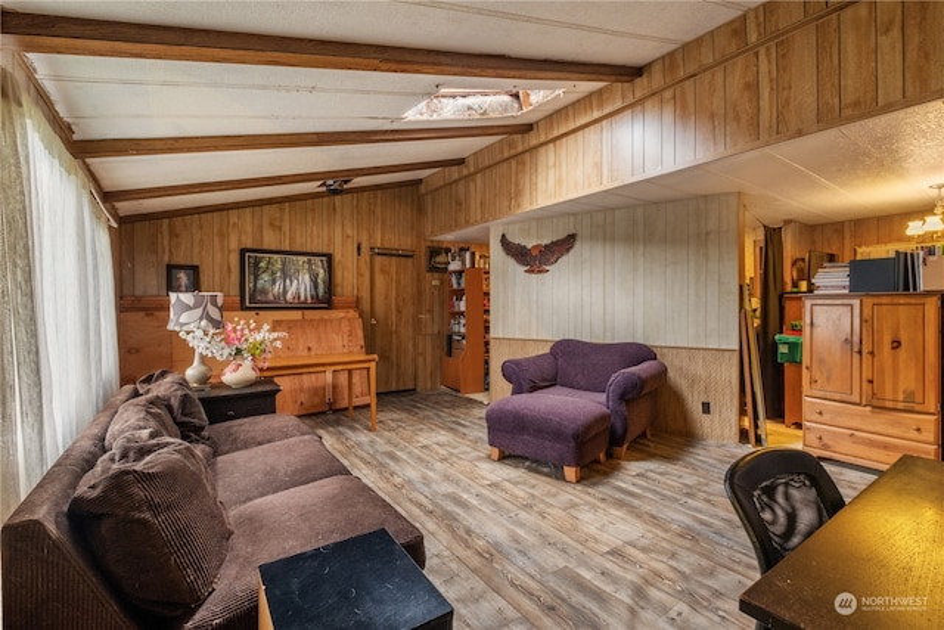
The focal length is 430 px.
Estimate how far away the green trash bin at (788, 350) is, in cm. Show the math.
Edges: (783, 333), (783, 363)
True size ≈ 29.5 cm
Apparent size = 363 - 333 = 30 px
Distance = focal length * true size / apparent size = 430 * 29.5 / 30 = 422.8 cm
